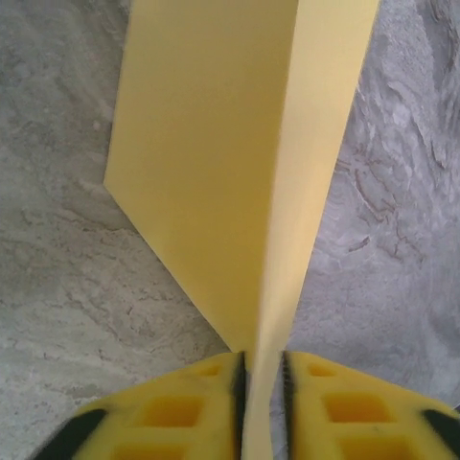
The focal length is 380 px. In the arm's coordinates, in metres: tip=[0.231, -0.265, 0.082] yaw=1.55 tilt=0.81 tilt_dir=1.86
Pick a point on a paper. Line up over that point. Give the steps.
Paper: pixel (206, 144)
Spot straight below the gripper: (133, 294)
Gap right in the image ≈ 0.006 m
Gap up in the image ≈ 0.055 m
Image right, in the arm's axes = (cos(yaw), sin(yaw)) = (cos(1.55), sin(1.55)) = (0.021, 1.000)
Image up, in the arm's axes = (-sin(yaw), cos(yaw)) = (-1.000, 0.021)
Move = gap right * image right + gap up * image up = 0.006 * (0.021, 1.000) + 0.055 * (-1.000, 0.021) = (-0.055, 0.007) m
New position = tip + move = (0.231, -0.265) + (-0.055, 0.007) = (0.176, -0.258) m
Length of the move = sqrt((-0.055)^2 + 0.007^2) = 0.055 m
Lined up before moving (within 0.02 m)? 0.055 >= 0.02, so no
